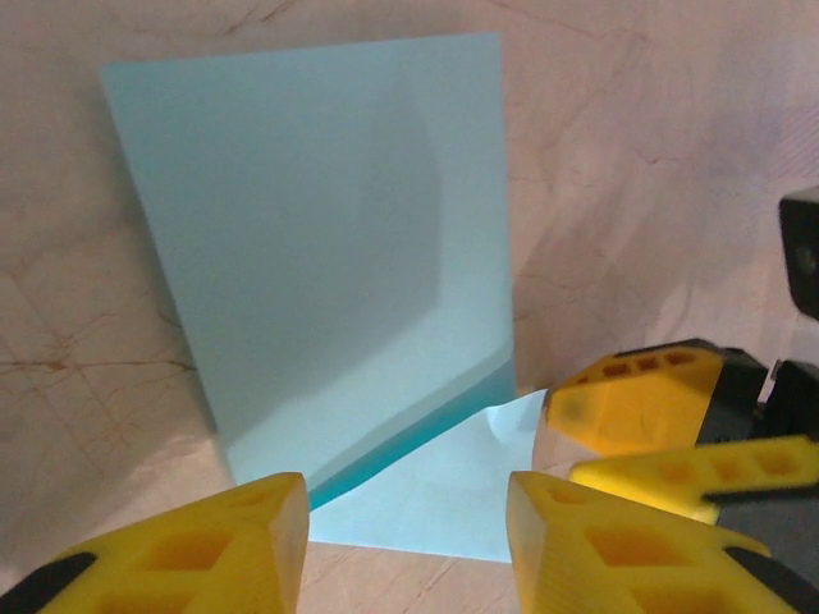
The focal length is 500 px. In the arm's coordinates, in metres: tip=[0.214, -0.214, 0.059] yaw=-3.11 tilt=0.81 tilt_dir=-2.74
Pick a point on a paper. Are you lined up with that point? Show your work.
Paper: pixel (333, 243)
Where the gripper would land if it went straight down: (282, 429)
Offset right in the image: about 0.015 m
Offset up in the image: about 0.045 m
Image right, in the arm's axes = (cos(yaw), sin(yaw)) = (cos(-3.11), sin(-3.11)) = (-1.000, -0.032)
Image up, in the arm's axes = (-sin(yaw), cos(yaw)) = (0.032, -1.000)
Move = offset right * image right + offset up * image up = 0.015 * (-1.000, -0.032) + 0.045 * (0.032, -1.000) = (-0.014, -0.045) m
Target = tip + move = (0.214, -0.214) + (-0.014, -0.045) = (0.200, -0.259) m
Length of the move = sqrt((-0.014)^2 + (-0.045)^2) = 0.047 m
Lined up (within 0.02 m)? 0.047 >= 0.02, so no
